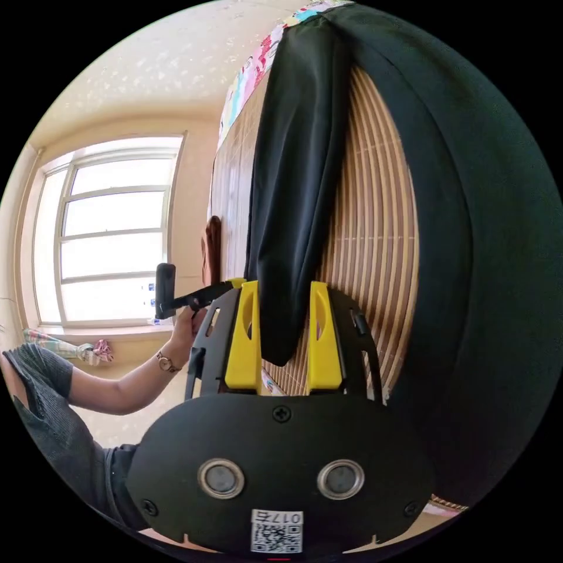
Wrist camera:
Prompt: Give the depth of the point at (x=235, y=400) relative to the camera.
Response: The depth is 4.7 centimetres.

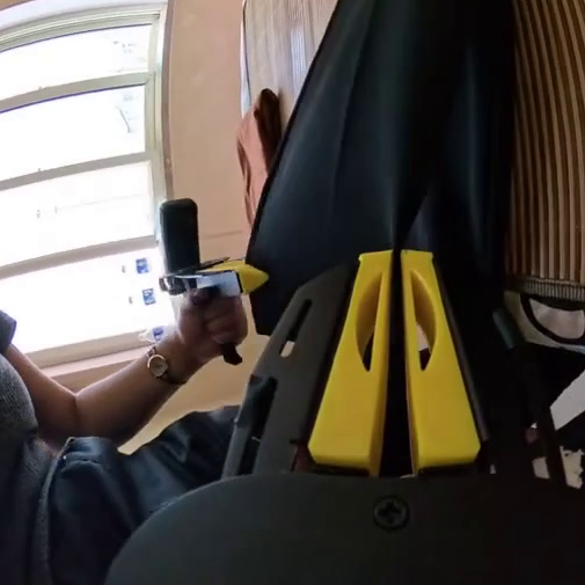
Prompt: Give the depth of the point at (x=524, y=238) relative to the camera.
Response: The depth is 15.5 centimetres.

